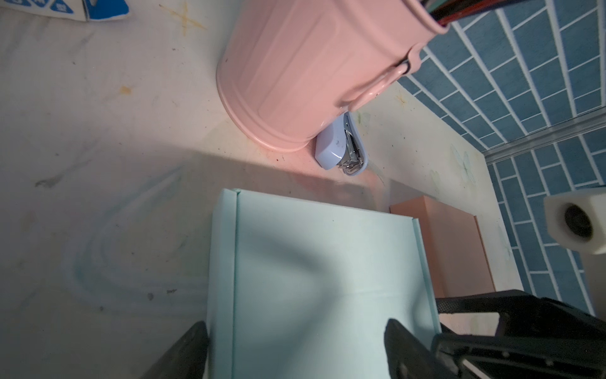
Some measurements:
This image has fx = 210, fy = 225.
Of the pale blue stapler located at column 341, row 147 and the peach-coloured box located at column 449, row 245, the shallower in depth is the pale blue stapler.
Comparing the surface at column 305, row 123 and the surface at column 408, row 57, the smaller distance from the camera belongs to the surface at column 408, row 57.
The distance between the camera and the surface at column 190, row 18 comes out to 15.9 cm.
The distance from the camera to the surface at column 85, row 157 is 10.6 cm.
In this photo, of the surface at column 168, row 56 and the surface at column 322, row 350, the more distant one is the surface at column 168, row 56.
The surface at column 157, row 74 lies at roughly 13.6 cm from the camera.
